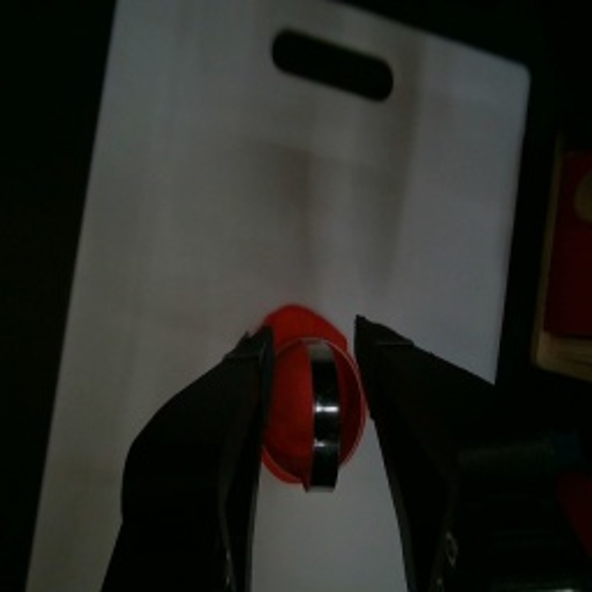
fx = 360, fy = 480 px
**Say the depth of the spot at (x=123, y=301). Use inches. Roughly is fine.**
9

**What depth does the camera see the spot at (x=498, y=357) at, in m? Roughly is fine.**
0.25

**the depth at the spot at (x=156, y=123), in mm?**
224

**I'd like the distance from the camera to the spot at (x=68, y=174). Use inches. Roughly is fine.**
9

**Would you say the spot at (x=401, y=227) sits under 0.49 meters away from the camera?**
yes

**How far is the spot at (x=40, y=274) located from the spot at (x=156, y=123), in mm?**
97

